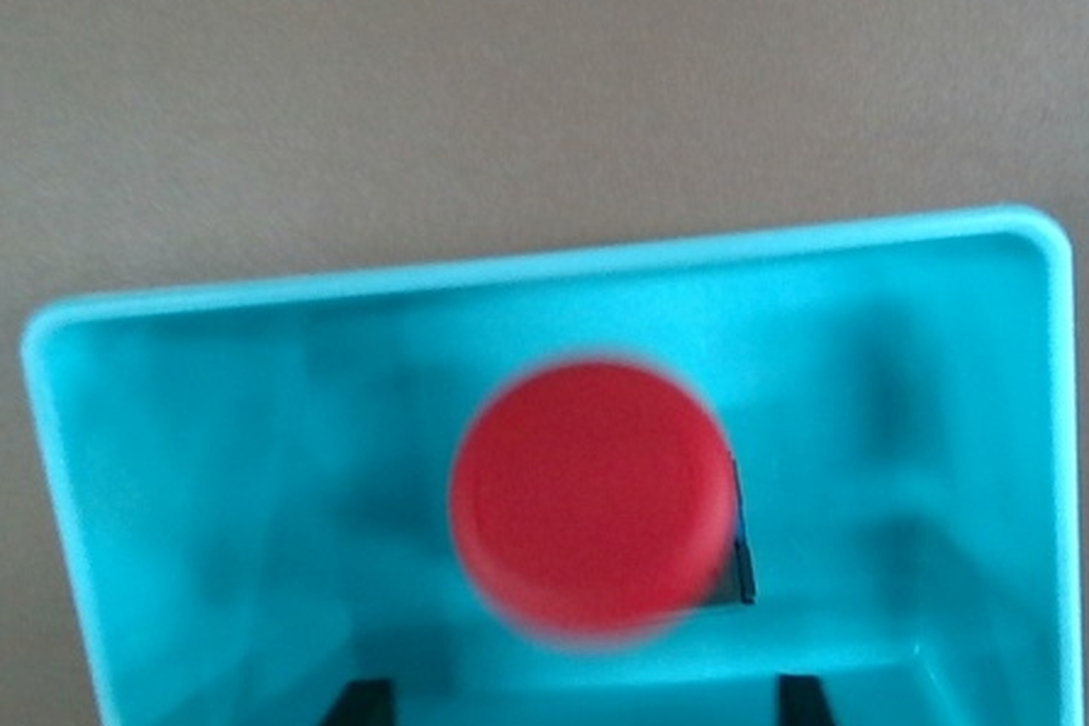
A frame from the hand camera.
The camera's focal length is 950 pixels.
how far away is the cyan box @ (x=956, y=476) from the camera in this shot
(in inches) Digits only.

6.9

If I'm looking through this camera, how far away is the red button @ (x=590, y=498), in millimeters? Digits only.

100

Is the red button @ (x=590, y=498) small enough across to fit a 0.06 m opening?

Yep.

